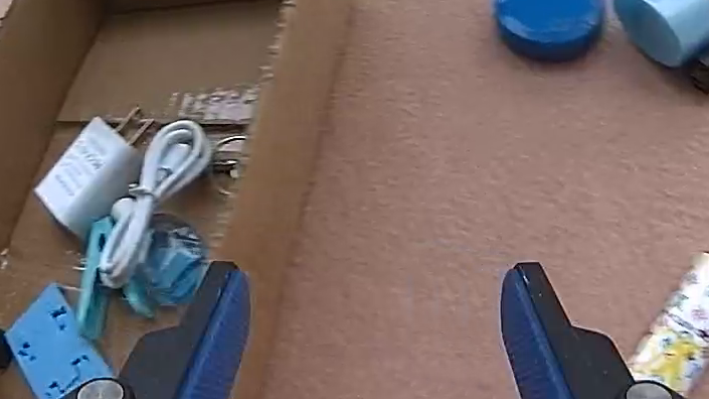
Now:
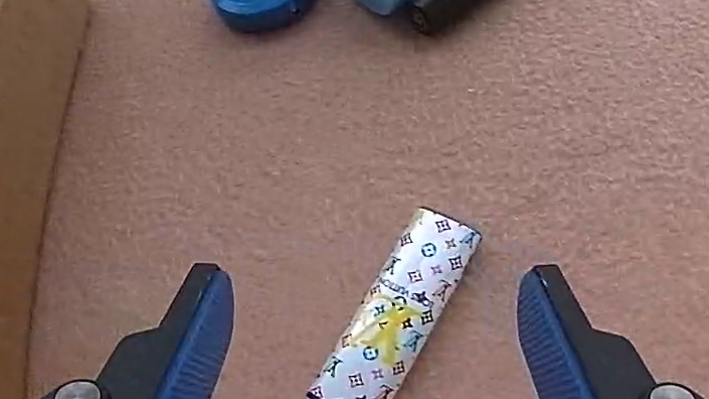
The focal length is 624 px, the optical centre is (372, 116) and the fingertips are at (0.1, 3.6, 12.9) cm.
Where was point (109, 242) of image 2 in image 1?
[380, 246]
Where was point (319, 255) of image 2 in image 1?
[603, 285]
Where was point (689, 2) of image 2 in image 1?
out of view
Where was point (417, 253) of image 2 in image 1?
[702, 293]
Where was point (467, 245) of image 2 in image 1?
out of view
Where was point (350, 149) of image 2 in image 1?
[635, 188]
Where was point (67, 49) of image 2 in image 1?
[334, 42]
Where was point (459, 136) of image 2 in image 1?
out of view
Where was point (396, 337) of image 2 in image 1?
[680, 368]
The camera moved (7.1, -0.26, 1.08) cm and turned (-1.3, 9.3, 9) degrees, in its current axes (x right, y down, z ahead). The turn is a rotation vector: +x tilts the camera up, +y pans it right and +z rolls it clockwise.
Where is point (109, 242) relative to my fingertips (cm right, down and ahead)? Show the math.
Same point in image 1: (380, 246)
Lens distortion: too large to triangulate
Depth by eye ≈ 21.5 cm
Right of the camera ≈ -9.9 cm
Down from the camera ≈ 4.7 cm
Offset = (right, down, depth) - fingertips = (-9.9, 4.7, 21.5) - (0.1, 3.6, 12.9) = (-10.0, 1.1, 8.6) cm
Between the fingers? no
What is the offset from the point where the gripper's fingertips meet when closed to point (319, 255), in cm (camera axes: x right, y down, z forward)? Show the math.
Same point in image 1: (603, 285)
Lens distortion: too large to triangulate
Depth by eye ≈ 19.8 cm
Right of the camera = (x - centre x) × depth / focal length = (319 - 372) × 19.8 / 624 = -1.7 cm
Down from the camera = (y - centre y) × depth / focal length = (255 - 116) × 19.8 / 624 = 4.4 cm
Offset = (right, down, depth) - fingertips = (-1.7, 4.4, 19.8) - (0.1, 3.6, 12.9) = (-1.8, 0.8, 6.9) cm
Between the fingers? no
